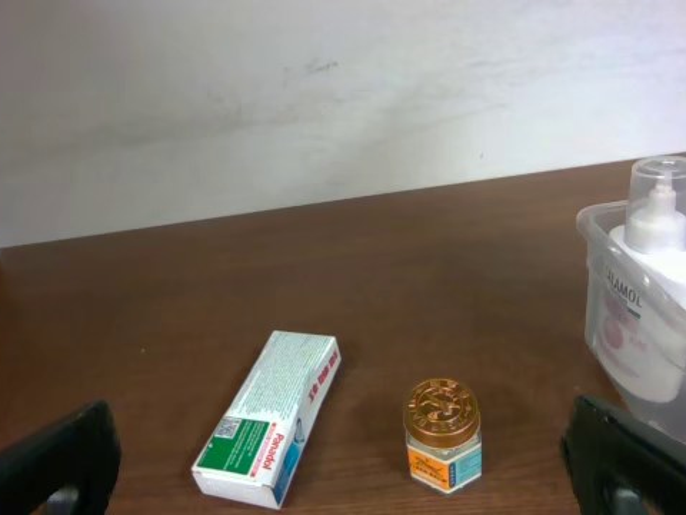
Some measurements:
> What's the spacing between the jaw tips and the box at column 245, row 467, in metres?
0.183 m in a straight line.
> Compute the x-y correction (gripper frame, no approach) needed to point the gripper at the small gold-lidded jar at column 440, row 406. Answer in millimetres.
Move the gripper 49 mm right and 103 mm down.
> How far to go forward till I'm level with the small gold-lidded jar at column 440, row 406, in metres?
Looks like 0.112 m.
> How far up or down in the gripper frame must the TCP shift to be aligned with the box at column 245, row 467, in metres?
The TCP, moving up or down in the gripper's frame to center on the box at column 245, row 467, needs to go 0.140 m down.
